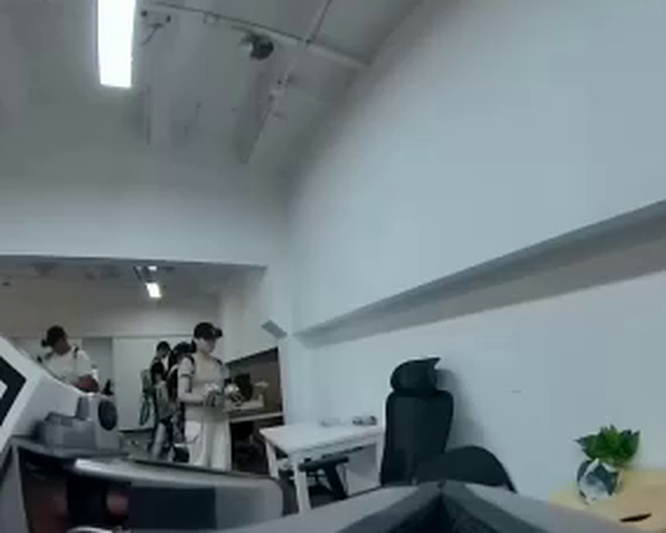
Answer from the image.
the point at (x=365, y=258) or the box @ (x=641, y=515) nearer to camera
The box @ (x=641, y=515).
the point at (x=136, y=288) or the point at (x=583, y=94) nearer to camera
The point at (x=583, y=94).
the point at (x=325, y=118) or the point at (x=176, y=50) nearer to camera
The point at (x=176, y=50).
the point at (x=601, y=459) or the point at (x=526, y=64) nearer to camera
The point at (x=601, y=459).
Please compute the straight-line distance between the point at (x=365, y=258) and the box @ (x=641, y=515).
About 5.9 ft.
